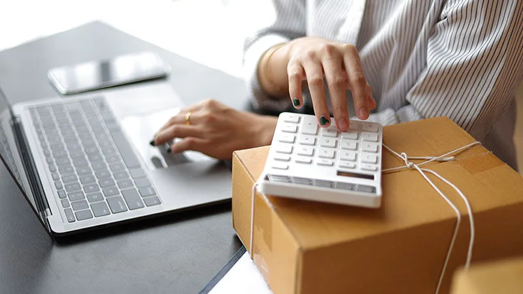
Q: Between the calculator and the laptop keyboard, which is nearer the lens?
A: The calculator.
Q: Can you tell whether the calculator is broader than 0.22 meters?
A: No.
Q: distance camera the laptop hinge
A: Around 1.30 meters.
